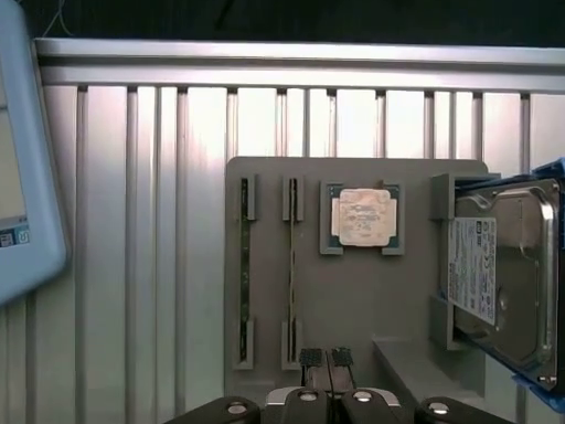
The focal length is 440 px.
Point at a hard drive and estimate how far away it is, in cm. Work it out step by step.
Position in the image: (524, 305)
Edges: (522, 181), (522, 375)
Apparent size = 375 - 181 = 194 px
Physical size ≈ 10.0 cm
Depth = focal length · physical size / apparent size = 440 · 10.0 / 194 = 22.7 cm
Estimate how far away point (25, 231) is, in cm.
30.8
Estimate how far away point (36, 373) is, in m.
0.34
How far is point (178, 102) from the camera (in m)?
0.35
